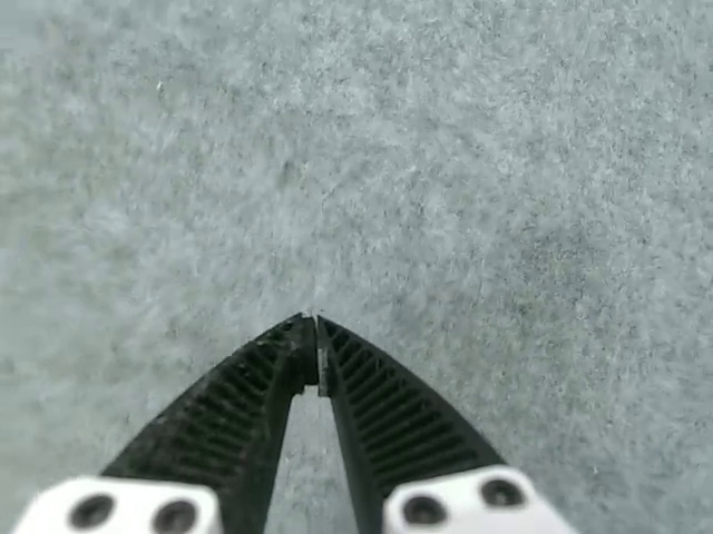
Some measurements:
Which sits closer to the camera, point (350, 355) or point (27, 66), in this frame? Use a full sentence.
In the depth comparison of point (350, 355) and point (27, 66), the closer one is point (350, 355).
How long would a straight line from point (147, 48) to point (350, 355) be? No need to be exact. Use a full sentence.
The estimated distance from point (350, 355) to point (147, 48) is 16 centimeters.
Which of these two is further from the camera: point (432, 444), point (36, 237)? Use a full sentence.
For point (432, 444) versus point (36, 237), the deeper object is point (36, 237).
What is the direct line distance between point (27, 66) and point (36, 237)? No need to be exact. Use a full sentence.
Point (27, 66) and point (36, 237) sit about 7 centimeters from each other.
